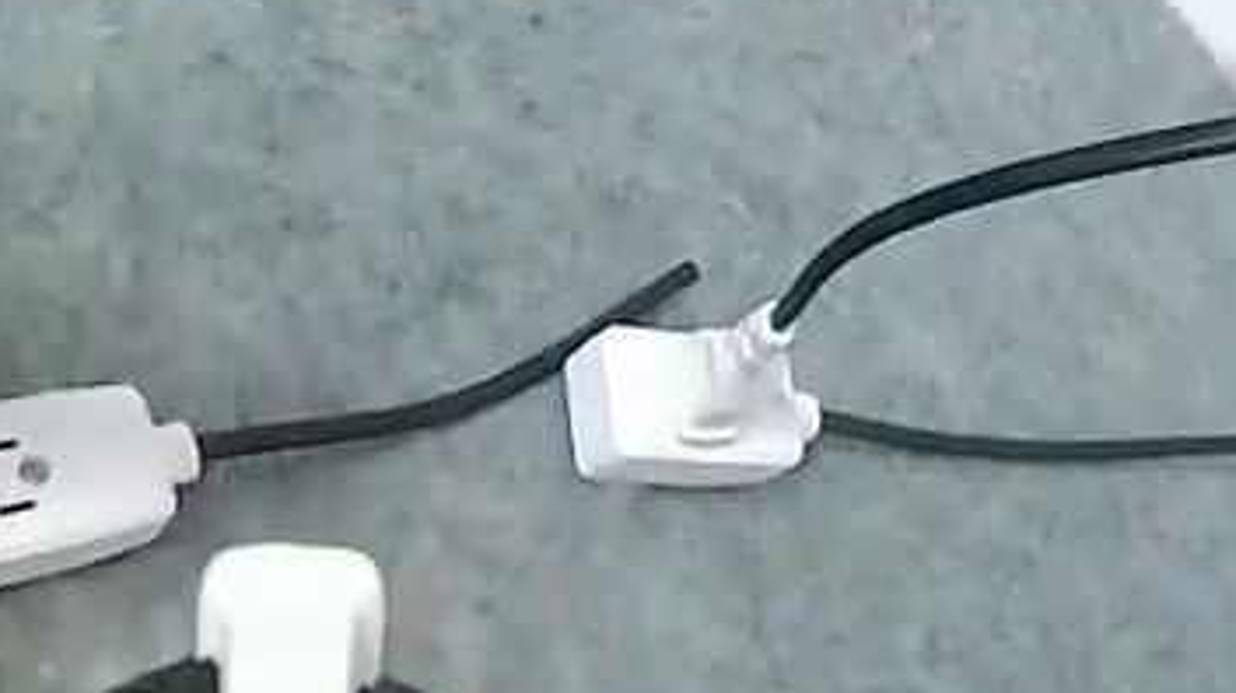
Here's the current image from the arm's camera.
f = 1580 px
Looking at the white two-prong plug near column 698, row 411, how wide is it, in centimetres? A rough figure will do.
I'd say 3 centimeters.
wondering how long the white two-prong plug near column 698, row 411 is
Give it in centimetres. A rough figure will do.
5 centimeters, roughly.
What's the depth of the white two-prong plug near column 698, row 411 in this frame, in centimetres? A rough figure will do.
34 centimeters or so.
